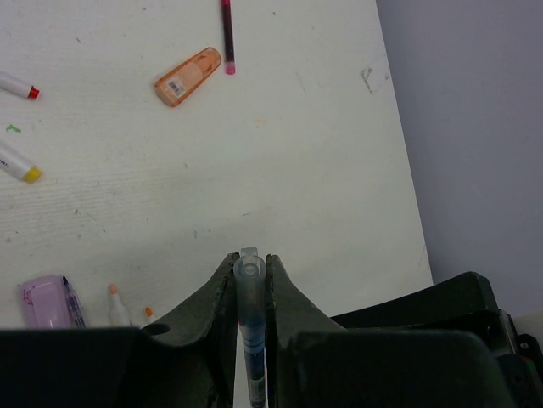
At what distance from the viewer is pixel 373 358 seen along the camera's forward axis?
33mm

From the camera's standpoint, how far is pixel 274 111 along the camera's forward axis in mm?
398

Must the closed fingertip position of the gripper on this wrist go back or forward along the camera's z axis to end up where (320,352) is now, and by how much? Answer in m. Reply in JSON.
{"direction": "back", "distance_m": 0.113}

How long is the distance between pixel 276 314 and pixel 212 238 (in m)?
0.245

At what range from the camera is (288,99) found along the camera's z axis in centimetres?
41.8

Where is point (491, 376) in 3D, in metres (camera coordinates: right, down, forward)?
(0.021, 0.017, 0.032)

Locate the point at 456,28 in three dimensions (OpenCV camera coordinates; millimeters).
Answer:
(314, -311, 572)

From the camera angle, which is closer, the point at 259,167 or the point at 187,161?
the point at 187,161

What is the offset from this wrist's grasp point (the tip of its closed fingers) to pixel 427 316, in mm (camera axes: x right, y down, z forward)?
(80, 28, 9)

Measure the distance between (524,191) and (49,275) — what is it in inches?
25.99

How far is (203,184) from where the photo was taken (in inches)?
12.67

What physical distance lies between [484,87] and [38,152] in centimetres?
64.0

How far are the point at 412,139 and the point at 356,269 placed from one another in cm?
33.0

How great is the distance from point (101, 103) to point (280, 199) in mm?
205

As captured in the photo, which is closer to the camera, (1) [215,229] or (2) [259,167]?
(1) [215,229]

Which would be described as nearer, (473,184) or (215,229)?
(215,229)

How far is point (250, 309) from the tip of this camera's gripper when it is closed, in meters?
0.026

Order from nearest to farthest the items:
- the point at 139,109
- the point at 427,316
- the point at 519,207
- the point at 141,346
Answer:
the point at 141,346, the point at 427,316, the point at 139,109, the point at 519,207

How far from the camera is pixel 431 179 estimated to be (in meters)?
0.650

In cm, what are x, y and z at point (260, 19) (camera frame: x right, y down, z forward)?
(-2.0, -22.8, 40.0)

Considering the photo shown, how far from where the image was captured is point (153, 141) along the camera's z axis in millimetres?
293

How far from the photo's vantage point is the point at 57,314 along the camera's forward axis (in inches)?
8.59

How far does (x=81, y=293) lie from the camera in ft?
0.797

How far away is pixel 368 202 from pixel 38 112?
16.61 inches

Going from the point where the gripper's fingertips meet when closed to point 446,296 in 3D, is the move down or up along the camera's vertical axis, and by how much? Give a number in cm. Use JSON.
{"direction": "down", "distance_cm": 1.8}

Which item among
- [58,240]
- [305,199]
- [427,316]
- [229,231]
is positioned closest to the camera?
[427,316]

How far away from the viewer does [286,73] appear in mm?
420
